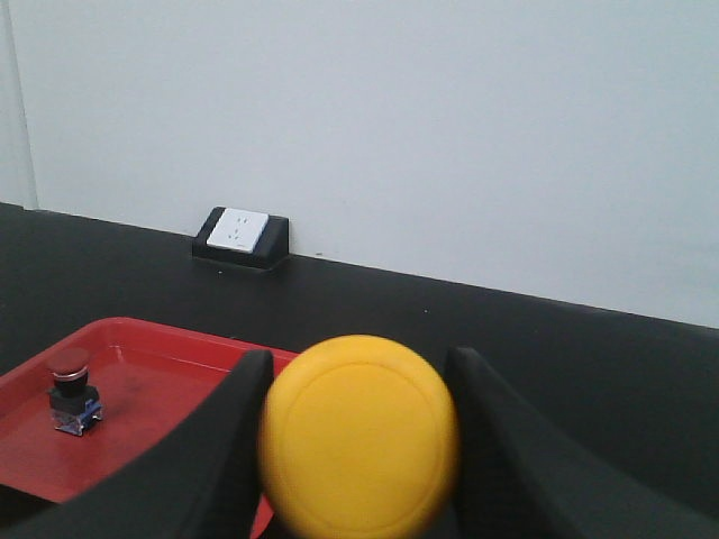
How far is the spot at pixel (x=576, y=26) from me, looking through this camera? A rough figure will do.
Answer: 76 cm
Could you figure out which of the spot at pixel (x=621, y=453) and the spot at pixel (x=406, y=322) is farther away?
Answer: The spot at pixel (x=406, y=322)
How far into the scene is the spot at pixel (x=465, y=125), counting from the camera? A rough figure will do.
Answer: 85 cm
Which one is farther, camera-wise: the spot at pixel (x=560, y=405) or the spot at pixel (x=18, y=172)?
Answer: The spot at pixel (x=18, y=172)
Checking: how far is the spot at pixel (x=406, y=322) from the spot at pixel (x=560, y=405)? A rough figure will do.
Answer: 24 cm
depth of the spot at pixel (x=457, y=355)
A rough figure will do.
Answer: 11 cm
